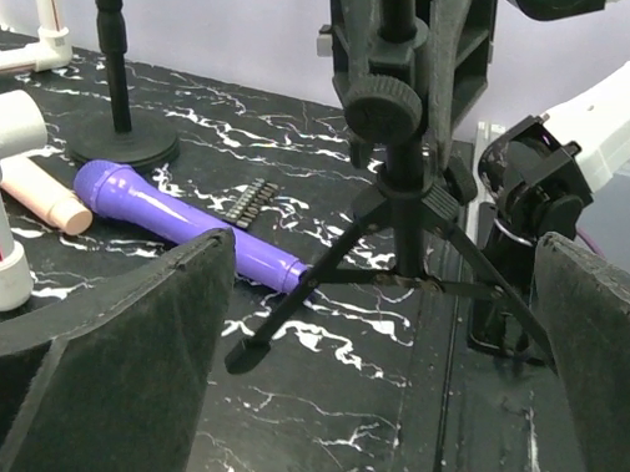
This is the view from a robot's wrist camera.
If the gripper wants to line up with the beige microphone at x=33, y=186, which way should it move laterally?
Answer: left
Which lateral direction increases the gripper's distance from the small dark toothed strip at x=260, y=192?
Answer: right
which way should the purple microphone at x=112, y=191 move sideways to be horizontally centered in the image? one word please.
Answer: right
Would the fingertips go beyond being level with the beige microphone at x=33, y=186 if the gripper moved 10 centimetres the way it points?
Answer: no
